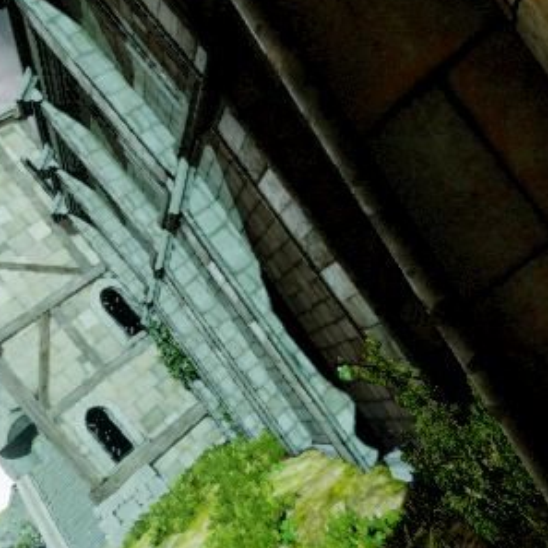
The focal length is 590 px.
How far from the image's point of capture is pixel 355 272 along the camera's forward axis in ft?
18.5

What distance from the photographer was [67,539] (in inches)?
914

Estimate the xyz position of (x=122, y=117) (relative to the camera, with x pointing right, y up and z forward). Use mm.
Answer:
(-2258, 2443, 9373)

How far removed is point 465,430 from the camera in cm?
523

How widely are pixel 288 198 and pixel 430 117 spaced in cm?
424

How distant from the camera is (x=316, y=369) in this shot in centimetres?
913

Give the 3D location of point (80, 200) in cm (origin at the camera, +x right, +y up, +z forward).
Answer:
(-500, 202, 1648)

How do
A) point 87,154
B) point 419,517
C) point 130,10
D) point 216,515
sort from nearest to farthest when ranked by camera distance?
point 419,517 < point 130,10 < point 216,515 < point 87,154

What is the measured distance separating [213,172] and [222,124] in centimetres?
263

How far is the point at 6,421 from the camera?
3396cm

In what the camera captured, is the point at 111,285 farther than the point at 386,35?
Yes

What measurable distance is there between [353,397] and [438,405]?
3.77m

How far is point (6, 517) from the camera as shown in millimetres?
38482

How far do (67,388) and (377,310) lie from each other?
52.6 feet

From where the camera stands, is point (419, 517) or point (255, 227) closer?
point (419, 517)

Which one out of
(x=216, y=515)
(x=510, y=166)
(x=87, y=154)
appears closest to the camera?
(x=510, y=166)

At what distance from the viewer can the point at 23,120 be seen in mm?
21075

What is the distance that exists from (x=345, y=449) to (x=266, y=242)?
3.40 metres

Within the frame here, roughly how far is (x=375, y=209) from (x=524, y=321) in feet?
1.87

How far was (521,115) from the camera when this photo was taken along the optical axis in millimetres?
1564

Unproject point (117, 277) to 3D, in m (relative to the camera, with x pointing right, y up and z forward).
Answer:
(-4.95, -0.05, 20.26)

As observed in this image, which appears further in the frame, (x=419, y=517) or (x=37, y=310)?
(x=37, y=310)

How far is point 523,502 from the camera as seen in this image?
524 cm
